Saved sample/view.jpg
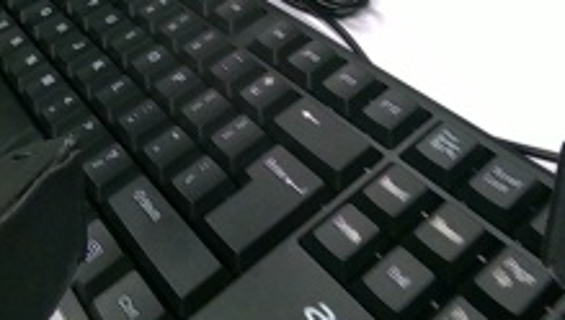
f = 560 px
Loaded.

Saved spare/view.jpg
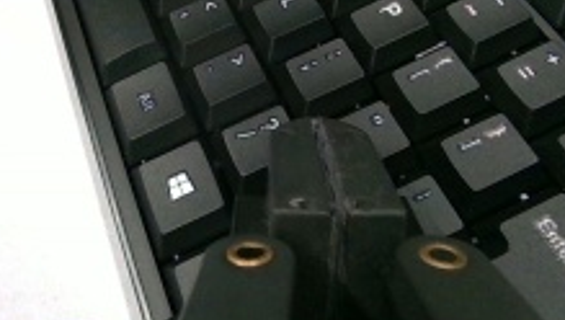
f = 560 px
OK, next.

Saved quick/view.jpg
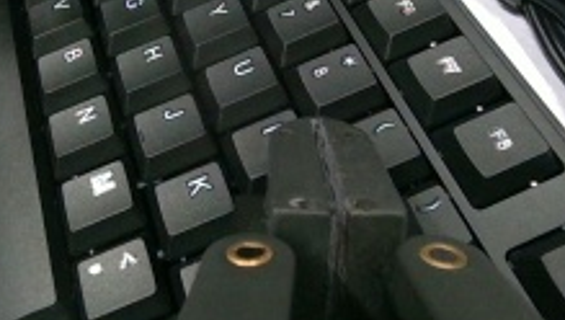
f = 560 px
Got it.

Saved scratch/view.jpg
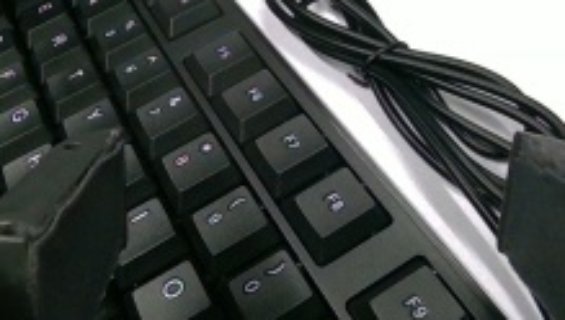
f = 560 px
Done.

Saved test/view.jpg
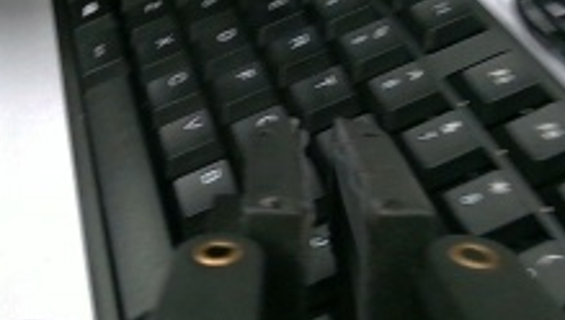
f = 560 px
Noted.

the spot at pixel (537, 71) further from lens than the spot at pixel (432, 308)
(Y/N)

Y

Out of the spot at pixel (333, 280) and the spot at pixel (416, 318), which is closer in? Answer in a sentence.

The spot at pixel (416, 318) is closest.

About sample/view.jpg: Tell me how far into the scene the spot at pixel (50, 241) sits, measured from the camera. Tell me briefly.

78 millimetres.

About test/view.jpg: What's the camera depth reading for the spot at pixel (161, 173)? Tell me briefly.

Approximately 154 millimetres.

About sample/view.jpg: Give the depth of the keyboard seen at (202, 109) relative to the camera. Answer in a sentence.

It's about 193 millimetres away.

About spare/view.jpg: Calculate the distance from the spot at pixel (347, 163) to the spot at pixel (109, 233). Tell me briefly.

Around 73 millimetres, point to point.

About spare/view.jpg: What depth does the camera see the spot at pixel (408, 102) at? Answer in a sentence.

It's roughly 117 millimetres from the lens.

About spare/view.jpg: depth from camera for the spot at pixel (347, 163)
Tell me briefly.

Somewhere near 80 millimetres.

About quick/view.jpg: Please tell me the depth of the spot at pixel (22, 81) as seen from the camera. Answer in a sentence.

I'd estimate 137 millimetres.

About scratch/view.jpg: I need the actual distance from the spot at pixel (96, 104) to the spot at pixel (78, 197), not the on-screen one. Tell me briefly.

Estimated: 89 millimetres.

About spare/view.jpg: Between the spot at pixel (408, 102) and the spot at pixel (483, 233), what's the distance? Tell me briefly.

Roughly 30 millimetres.

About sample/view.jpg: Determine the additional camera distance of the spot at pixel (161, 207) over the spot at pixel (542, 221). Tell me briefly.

About 23 millimetres.

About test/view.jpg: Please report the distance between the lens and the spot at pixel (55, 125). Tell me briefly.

Maybe 189 millimetres.

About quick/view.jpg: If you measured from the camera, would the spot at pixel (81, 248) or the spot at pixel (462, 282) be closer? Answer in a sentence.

The spot at pixel (462, 282) is closest.

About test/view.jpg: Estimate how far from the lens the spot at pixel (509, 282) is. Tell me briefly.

Close to 64 millimetres.

